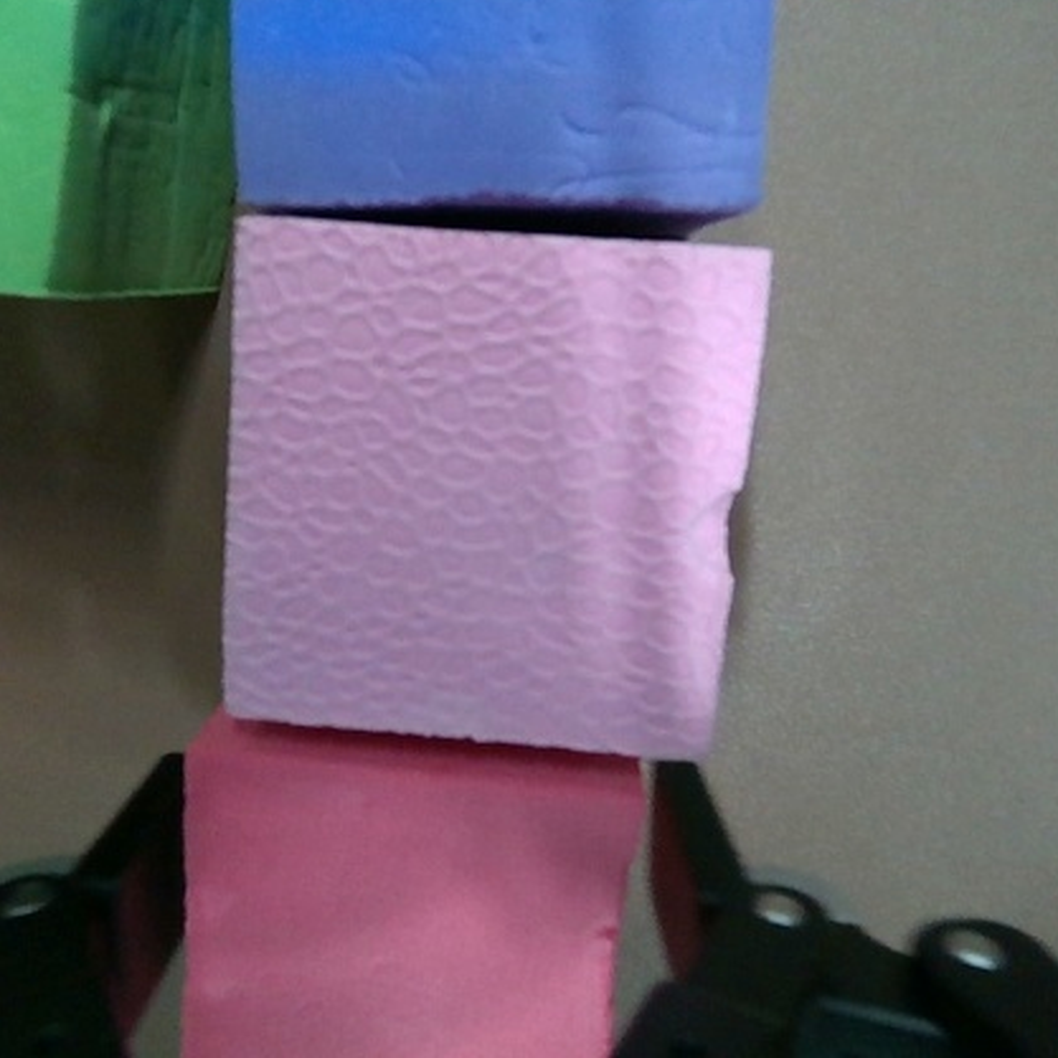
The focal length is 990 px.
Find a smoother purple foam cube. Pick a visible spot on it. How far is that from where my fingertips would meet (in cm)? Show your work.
Where the fingertips would meet: at (430, 831), depth ≈ 16.4 cm
Smoother purple foam cube: at (498, 21), depth ≈ 10.4 cm
Ahead = object depth - fingertip depth = 10.4 - 16.4 = -6.0 cm
Right of the fingertips ≈ 1.1 cm
Down from the fingertips ≈ -10.9 cm
Straight-line distance = √(ahead² + right² + down²) = √((-6.0)² + 1.1² + (-10.9)²) = 12.5 cm
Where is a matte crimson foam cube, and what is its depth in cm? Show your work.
Position in the image: (409, 919)
Opposite edges: (189, 885), (625, 893)
Size in pixels = √((625 - 189)² + (893 - 885)²) = 436 px
Physical size ≈ 5.6 cm
Distance = focal length · physical size / size in pixels = 990 · 5.6 / 436 = 12.7 cm
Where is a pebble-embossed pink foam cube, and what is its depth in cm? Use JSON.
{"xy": [480, 478], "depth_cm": 11.0}
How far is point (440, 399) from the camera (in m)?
0.11
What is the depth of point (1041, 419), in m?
0.17
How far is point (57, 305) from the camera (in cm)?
17.2
